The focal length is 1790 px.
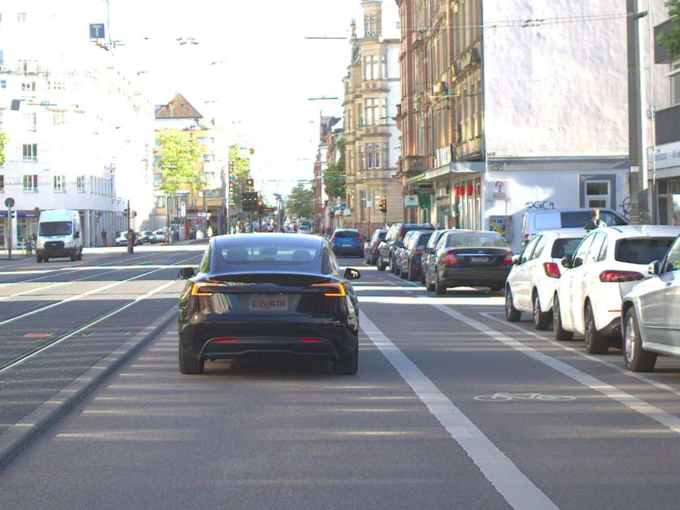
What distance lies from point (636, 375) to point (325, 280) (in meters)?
3.30

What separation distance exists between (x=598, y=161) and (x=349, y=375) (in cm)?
5441

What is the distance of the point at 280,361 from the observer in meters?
17.3

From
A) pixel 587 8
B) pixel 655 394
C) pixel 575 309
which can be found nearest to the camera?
pixel 655 394

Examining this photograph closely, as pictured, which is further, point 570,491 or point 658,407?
point 658,407

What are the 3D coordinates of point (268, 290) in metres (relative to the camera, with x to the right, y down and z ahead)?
(-0.69, 0.34, 17.25)

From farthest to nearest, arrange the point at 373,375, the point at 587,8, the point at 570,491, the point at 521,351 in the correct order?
1. the point at 587,8
2. the point at 521,351
3. the point at 373,375
4. the point at 570,491

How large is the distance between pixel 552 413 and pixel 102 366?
5451mm

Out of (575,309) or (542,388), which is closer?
(542,388)

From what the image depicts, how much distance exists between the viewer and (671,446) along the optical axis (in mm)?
12576

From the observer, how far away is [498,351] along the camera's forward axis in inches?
842

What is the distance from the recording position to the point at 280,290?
1723cm

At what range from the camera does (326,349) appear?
676 inches

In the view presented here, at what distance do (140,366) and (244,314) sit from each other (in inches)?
94.8

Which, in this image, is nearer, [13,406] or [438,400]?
[13,406]

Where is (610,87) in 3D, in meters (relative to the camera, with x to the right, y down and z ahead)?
(10.69, -6.58, 71.15)

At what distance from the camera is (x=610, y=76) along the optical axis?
7113 centimetres

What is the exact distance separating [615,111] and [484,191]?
7.96 m

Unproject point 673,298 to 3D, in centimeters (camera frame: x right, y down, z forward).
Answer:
(331, 43, 1789)

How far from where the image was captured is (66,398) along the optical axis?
15.3 metres

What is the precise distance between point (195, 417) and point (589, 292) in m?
9.55

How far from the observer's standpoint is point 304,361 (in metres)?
17.4

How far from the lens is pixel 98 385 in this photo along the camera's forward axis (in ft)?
53.5
